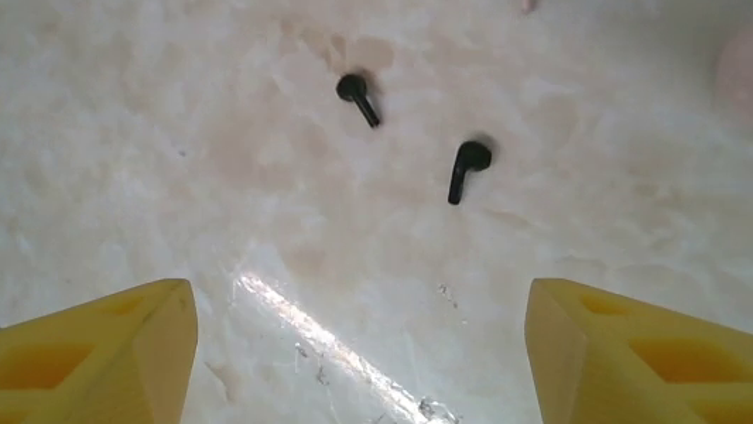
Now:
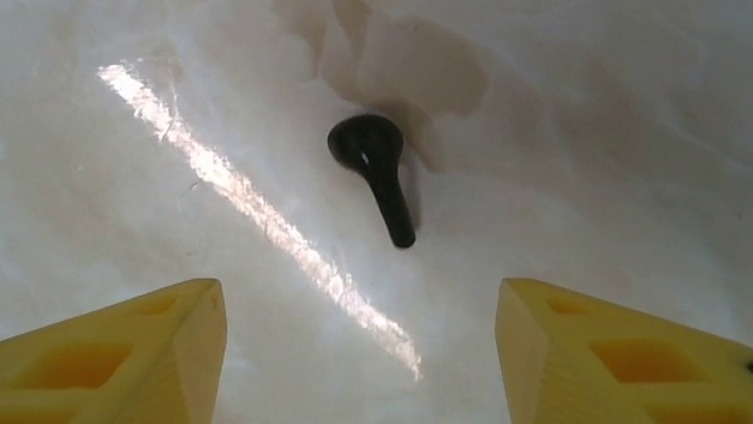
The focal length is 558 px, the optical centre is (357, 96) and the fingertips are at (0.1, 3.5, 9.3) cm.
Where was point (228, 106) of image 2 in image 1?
[298, 95]
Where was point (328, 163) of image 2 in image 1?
[340, 104]
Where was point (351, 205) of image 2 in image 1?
[352, 120]
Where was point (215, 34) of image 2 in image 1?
[289, 69]
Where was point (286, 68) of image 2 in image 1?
[318, 73]
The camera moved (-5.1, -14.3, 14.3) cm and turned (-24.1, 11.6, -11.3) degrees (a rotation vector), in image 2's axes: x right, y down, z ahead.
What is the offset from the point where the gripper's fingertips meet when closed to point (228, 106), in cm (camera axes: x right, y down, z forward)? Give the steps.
Match in image 1: (298, 95)
Lens distortion: small
With the camera's turn undone = (298, 95) rotated by (24.1, -11.6, 11.3) degrees = (193, -187)
Parallax in y = -187 − 106 = -293 px
Pixels from centre = -187 − 96 = -283 px
Depth = (focal length × move down − pixels from centre × move ahead) / parallax = (558 × (-14.3) − (-283) × 14.3) / (-293) = (-7979.4 − (-4046.9)) / (-293) = -3932.5 / (-293) = 13.4 cm
Right of the camera = (x − centre x) × depth / focal length = (228 − 357) × 13.4 / 558 = -3.1 cm
Down from the camera = (y − centre y) × depth / focal length = (106 − 96) × 13.4 / 558 = 0.2 cm
From the fingertips = (right, down, depth) − fingertips = (-3.1, 0.2, 13.4) − (0.1, 3.5, 9.3) = (-3.2, -3.3, 4.1) cm
Is that point where the fingertips would close? no
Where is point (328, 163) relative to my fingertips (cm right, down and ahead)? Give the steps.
Match in image 1: (340, 104)
Lens distortion: small
With the camera's turn undone = (340, 104) rotated by (24.1, -11.6, 11.3) degrees = (241, -163)
Parallax in y = -163 − 163 = -326 px
Pixels from centre = -163 − 96 = -259 px
Depth = (focal length × move down − pixels from centre × move ahead) / parallax = (558 × (-14.3) − (-259) × 14.3) / (-326) = (-7979.4 − (-3703.7)) / (-326) = -4275.7 / (-326) = 13.1 cm
Right of the camera = (x − centre x) × depth / focal length = (328 − 357) × 13.1 / 558 = -0.7 cm
Down from the camera = (y − centre y) × depth / focal length = (163 − 96) × 13.1 / 558 = 1.6 cm
From the fingertips = (right, down, depth) − fingertips = (-0.7, 1.6, 13.1) − (0.1, 3.5, 9.3) = (-0.8, -1.9, 3.8) cm
Is that point where the fingertips would close? no
